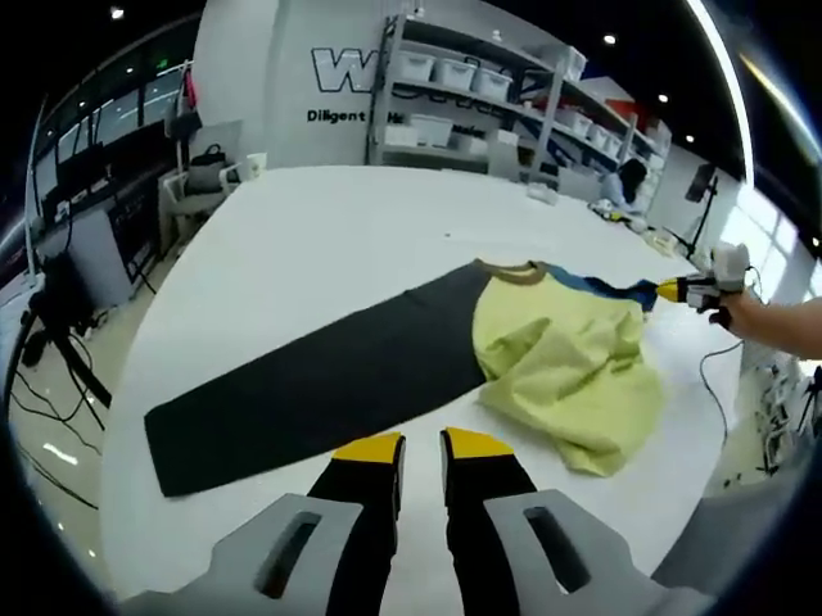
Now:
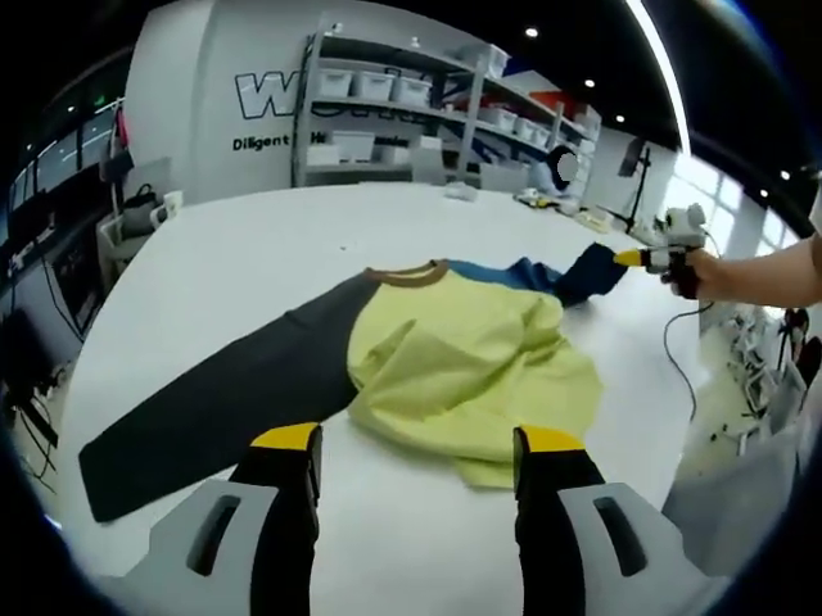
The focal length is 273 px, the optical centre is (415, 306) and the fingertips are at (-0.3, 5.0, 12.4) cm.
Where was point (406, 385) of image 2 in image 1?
[538, 374]
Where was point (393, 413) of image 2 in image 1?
[524, 397]
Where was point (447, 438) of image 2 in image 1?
[562, 423]
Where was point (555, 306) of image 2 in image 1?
[638, 322]
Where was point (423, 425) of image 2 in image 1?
[544, 410]
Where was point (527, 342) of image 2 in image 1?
[616, 351]
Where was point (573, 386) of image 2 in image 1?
[642, 396]
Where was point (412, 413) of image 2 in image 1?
[536, 399]
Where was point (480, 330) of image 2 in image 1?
[586, 335]
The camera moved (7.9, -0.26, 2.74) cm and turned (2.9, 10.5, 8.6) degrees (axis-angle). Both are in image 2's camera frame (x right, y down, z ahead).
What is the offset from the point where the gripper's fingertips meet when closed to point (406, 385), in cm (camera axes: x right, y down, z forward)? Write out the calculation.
In image 1: (538, 374)
Lens distortion: too large to triangulate
Depth ≈ 19.4 cm
Right of the camera ≈ -0.7 cm
Down from the camera ≈ 5.8 cm
Offset = (right, down, depth) − fingertips = (-0.7, 5.8, 19.4) − (-0.3, 5.0, 12.4) = (-0.4, 0.8, 7.0) cm
Between the fingers? no
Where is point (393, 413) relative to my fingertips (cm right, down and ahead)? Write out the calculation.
In image 1: (524, 397)
Lens distortion: too large to triangulate
Depth ≈ 18.5 cm
Right of the camera ≈ -1.6 cm
Down from the camera ≈ 7.7 cm
Offset = (right, down, depth) − fingertips = (-1.6, 7.7, 18.5) − (-0.3, 5.0, 12.4) = (-1.3, 2.7, 6.1) cm
Between the fingers? no
